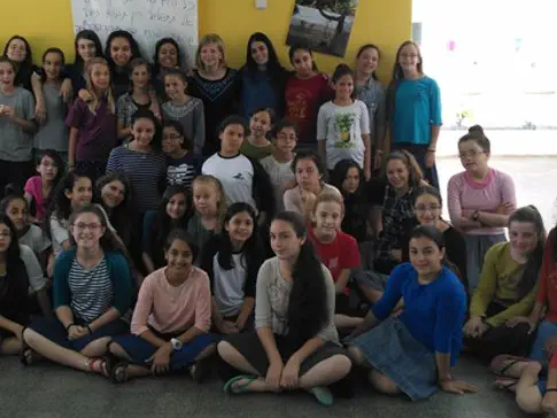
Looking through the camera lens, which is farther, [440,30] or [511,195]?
[440,30]

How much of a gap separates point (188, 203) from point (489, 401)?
1736 mm

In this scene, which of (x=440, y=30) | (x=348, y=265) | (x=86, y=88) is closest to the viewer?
(x=348, y=265)

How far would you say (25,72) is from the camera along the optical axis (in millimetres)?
4949

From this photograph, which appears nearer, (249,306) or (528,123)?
(249,306)

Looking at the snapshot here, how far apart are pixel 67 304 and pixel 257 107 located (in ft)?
6.03

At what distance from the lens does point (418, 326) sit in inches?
129

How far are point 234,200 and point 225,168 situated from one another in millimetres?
180

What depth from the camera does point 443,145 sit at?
9.90 meters

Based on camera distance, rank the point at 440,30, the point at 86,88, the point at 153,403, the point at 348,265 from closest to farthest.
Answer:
the point at 153,403
the point at 348,265
the point at 86,88
the point at 440,30

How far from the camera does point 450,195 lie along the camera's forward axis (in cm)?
431

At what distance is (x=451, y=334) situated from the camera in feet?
10.4

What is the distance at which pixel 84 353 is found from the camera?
338cm

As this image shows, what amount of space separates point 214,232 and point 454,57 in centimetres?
684

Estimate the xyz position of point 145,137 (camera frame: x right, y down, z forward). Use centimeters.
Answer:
(-73, -40, 420)

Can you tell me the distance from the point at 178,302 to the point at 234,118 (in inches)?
48.5

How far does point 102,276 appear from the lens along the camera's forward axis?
3534mm

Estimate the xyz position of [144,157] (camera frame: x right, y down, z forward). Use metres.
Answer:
(-0.75, -0.28, 4.25)

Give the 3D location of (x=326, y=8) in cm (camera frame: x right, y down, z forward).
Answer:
(32, -132, 509)

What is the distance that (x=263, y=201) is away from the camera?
4.19 metres

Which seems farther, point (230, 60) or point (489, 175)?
point (230, 60)

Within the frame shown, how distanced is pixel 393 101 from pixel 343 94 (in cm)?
47

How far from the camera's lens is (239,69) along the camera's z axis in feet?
16.2
